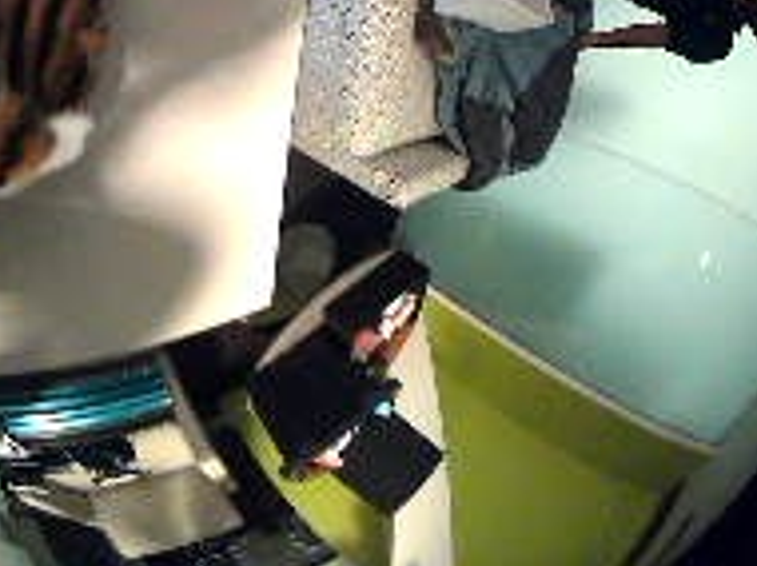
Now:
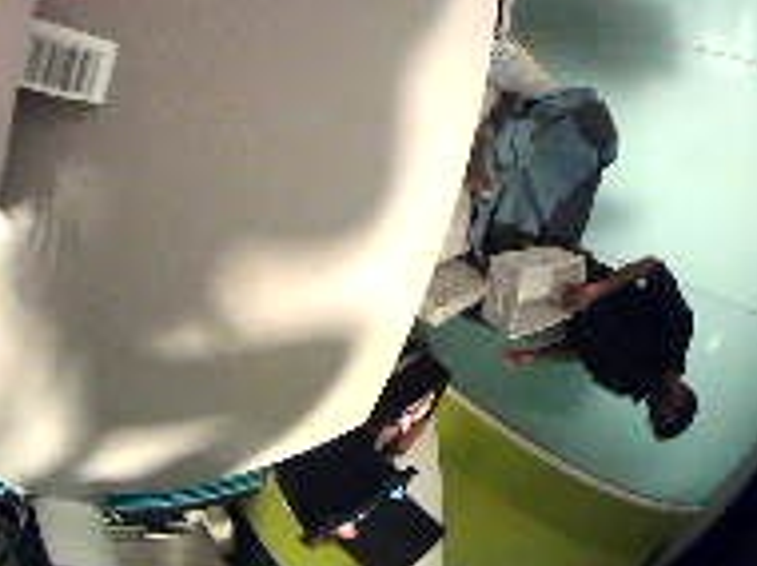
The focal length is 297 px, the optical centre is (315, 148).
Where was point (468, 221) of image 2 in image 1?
[430, 93]
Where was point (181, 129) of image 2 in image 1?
out of view
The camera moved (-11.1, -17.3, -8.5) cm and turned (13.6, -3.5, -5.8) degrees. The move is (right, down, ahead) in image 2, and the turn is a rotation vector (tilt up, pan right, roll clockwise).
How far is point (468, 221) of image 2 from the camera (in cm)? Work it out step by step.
In image 1: (430, 93)
Lens distortion: too large to triangulate
Estimated depth ~ 96.8 cm
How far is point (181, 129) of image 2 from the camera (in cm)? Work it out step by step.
In image 1: out of view, so can't triangulate
Estimated depth ~ 12.9 cm
